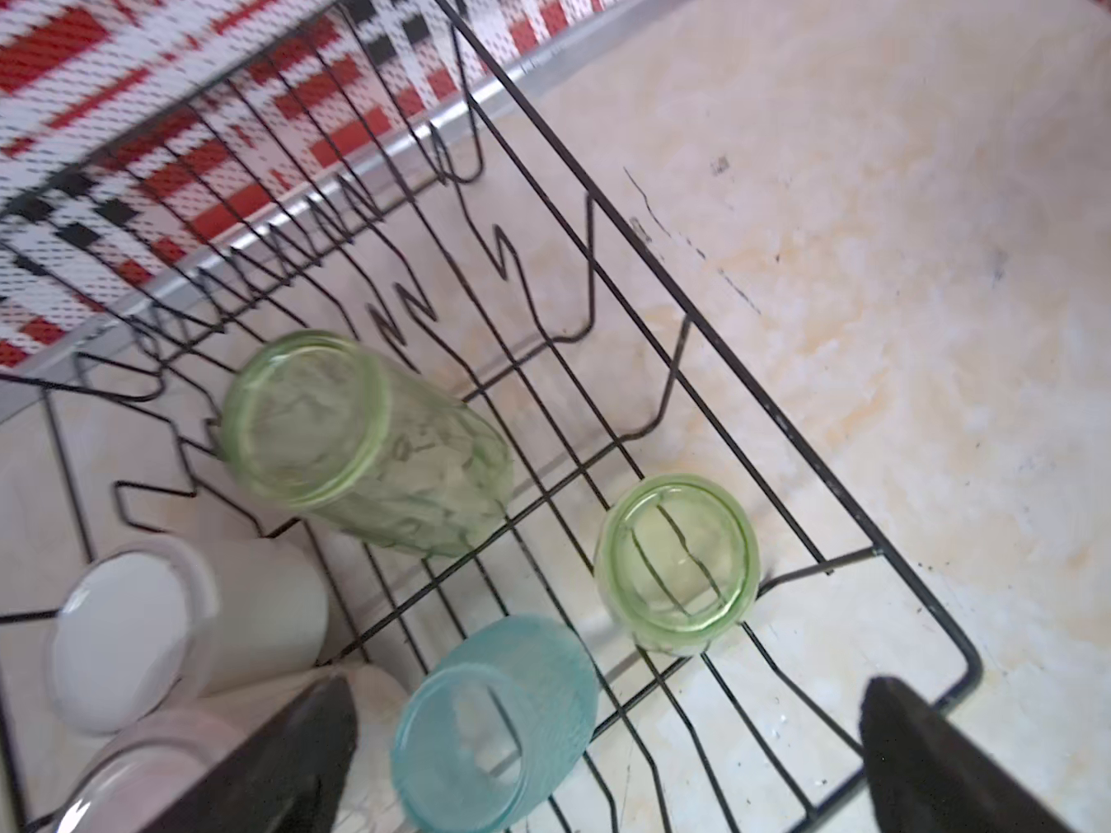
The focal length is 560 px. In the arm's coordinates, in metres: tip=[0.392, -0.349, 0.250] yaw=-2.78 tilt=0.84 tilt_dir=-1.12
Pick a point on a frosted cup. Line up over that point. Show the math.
Frosted cup: at (189, 618)
Going straight down, the gripper lands at: (640, 654)
Error right in the image ≈ -0.188 m
Error up in the image ≈ 0.018 m
Image right, in the arm's axes = (cos(yaw), sin(yaw)) = (cos(-2.78), sin(-2.78)) = (-0.935, -0.354)
Image up, in the arm's axes = (-sin(yaw), cos(yaw)) = (0.354, -0.935)
Move = error right × image right + error up × image up = -0.188 × (-0.935, -0.354) + 0.018 × (0.354, -0.935) = (0.182, 0.050) m
Target = tip + move = (0.392, -0.349) + (0.182, 0.050) = (0.574, -0.299) m
Length of the move = √(0.182² + 0.050²) = 0.189 m
Already lined up (within 0.02 m)? 0.189 ≥ 0.02, so no
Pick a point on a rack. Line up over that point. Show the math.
Rack: at (490, 271)
Going straight down, the gripper lands at: (640, 654)
Error right in the image ≈ -0.099 m
Error up in the image ≈ 0.233 m
Image right, in the arm's axes = (cos(yaw), sin(yaw)) = (cos(-2.78), sin(-2.78)) = (-0.935, -0.354)
Image up, in the arm's axes = (-sin(yaw), cos(yaw)) = (0.354, -0.935)
Move = error right × image right + error up × image up = -0.099 × (-0.935, -0.354) + 0.233 × (0.354, -0.935) = (0.175, -0.183) m
Target = tip + move = (0.392, -0.349) + (0.175, -0.183) = (0.567, -0.532) m
Length of the move = √(0.175² + (-0.183)²) = 0.253 m
Already lined up (within 0.02 m)? 0.253 ≥ 0.02, so no
